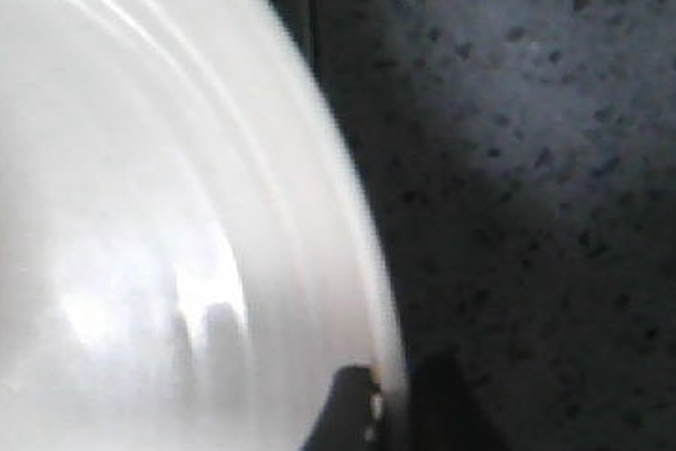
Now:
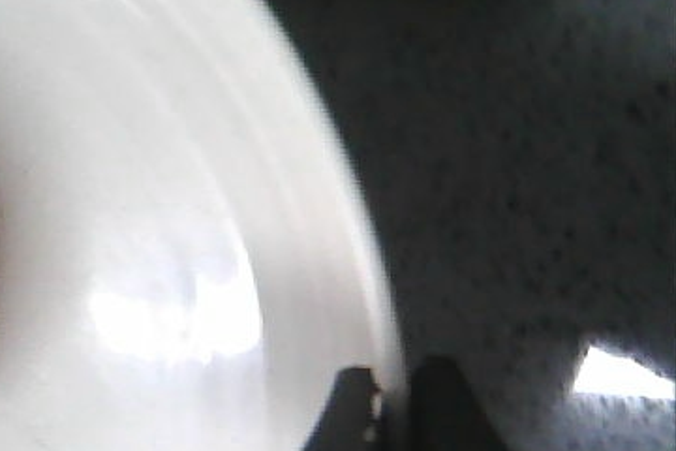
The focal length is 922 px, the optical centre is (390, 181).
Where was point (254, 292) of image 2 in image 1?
moved
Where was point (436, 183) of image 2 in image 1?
out of view
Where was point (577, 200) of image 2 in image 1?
out of view
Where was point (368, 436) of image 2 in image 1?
on the gripper
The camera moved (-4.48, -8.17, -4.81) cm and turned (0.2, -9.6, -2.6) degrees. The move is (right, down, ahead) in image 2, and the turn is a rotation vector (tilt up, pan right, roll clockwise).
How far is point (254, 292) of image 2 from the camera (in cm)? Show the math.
Match in image 1: it moved, so can't triangulate
Depth ≈ 13.5 cm
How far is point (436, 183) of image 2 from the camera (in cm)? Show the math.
Match in image 1: out of view, so can't triangulate
Depth ≈ 20.0 cm
